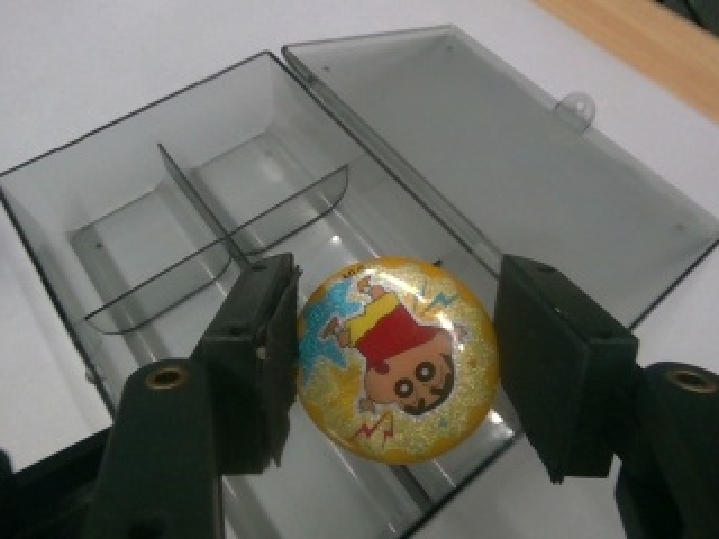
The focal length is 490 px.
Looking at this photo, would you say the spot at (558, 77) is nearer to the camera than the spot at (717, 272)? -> No
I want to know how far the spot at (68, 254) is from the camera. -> 21.1 cm
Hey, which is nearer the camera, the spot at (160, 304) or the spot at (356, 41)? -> The spot at (160, 304)
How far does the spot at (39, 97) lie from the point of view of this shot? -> 26.0 cm
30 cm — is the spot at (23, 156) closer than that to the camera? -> Yes
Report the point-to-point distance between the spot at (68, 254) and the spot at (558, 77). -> 27.1 cm
